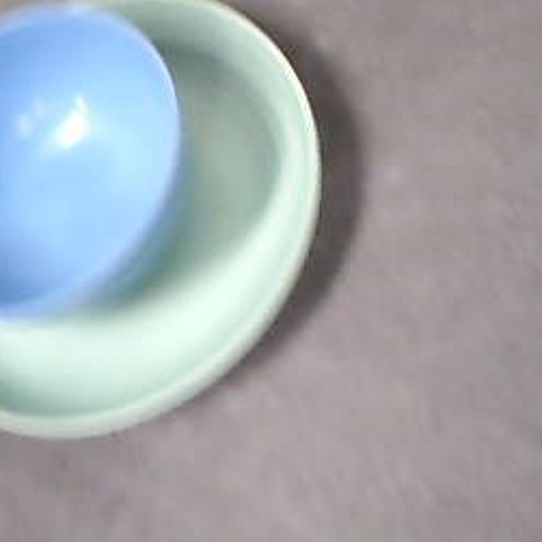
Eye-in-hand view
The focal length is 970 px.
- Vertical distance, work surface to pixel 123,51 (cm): 4.9
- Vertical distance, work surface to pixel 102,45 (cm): 4.9
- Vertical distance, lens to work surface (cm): 35.6
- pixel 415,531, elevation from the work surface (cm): 0.0
